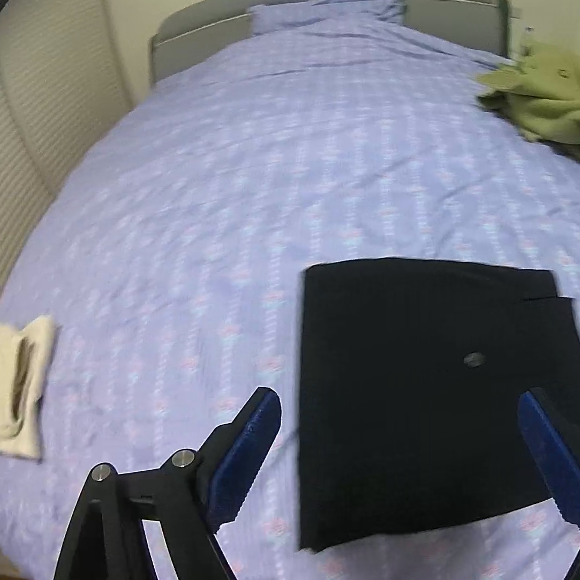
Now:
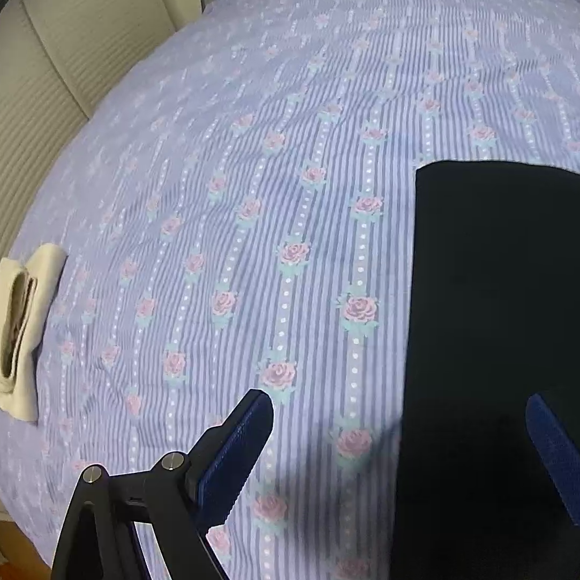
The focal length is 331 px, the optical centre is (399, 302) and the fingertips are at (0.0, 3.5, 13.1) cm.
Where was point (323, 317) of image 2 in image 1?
[250, 369]
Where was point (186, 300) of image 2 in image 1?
[165, 362]
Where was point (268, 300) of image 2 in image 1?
[216, 360]
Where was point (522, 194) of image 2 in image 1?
[368, 281]
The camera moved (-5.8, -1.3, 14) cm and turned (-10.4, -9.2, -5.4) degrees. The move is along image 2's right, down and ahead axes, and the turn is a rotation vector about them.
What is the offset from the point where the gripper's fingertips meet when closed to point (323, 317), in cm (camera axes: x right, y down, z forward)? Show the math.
In image 1: (250, 369)
Lens distortion: too large to triangulate
Depth by eye: about 21.3 cm
Right of the camera = (x - centre x) * depth / focal length = (323 - 399) * 21.3 / 331 = -4.9 cm
Down from the camera = (y - centre y) * depth / focal length = (317 - 302) * 21.3 / 331 = 1.0 cm
From the fingertips = (right, down, depth) - fingertips = (-4.9, 1.0, 21.3) - (0.0, 3.5, 13.1) = (-4.9, -2.5, 8.2) cm
Between the fingers? no
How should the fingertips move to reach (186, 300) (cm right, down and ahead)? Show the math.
In image 1: (165, 362)
Lens distortion: too large to triangulate
Depth by eye: about 22.3 cm
Right of the camera: about -16.9 cm
Down from the camera: about -0.2 cm
From the fingertips = (right, down, depth) - fingertips = (-16.9, -0.2, 22.3) - (0.0, 3.5, 13.1) = (-16.9, -3.7, 9.2) cm
Between the fingers? no
